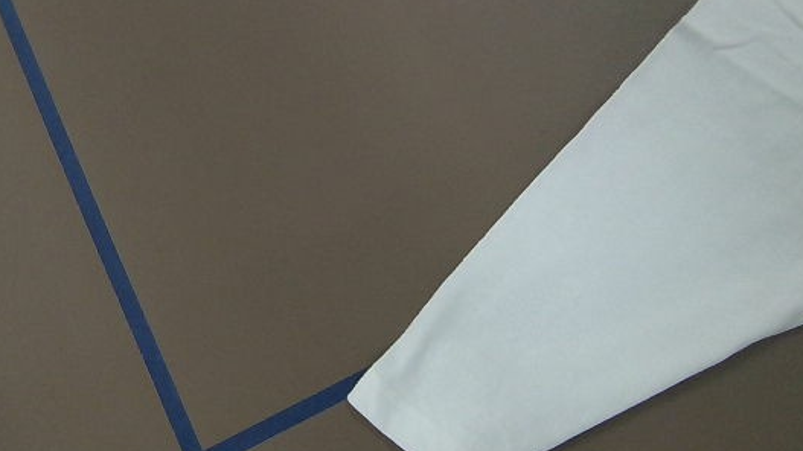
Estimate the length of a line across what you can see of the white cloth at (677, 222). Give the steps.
True size ≈ 15.4 cm
Edges: (579, 133), (791, 326)
Size in pixels = √((791 - 579)² + (326 - 133)²) = 287 px
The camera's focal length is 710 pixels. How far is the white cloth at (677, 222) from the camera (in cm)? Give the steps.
Distance = focal length × true size / size in pixels = 710 × 15.4 / 287 = 38.1 cm
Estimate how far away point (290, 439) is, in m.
0.38
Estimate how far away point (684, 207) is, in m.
0.40
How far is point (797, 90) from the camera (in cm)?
41.5
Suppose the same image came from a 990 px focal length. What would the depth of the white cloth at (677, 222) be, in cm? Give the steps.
Distance = focal length × true size / size in pixels = 990 × 15.4 / 287 = 53.1 cm
